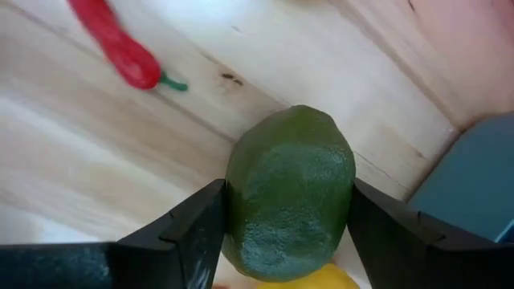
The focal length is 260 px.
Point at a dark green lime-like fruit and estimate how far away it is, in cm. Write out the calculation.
Pixel: (289, 193)
Edges: (228, 197), (351, 197)
Size in the image = 351 − 228 = 123 px
True size ≈ 4.6 cm
Distance = focal length × true size / size in the image = 260 × 4.6 / 123 = 9.7 cm
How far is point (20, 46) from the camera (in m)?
0.100
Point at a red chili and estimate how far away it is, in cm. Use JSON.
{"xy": [120, 43], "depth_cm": 9.8}
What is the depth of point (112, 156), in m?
0.121
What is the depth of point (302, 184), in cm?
9.4
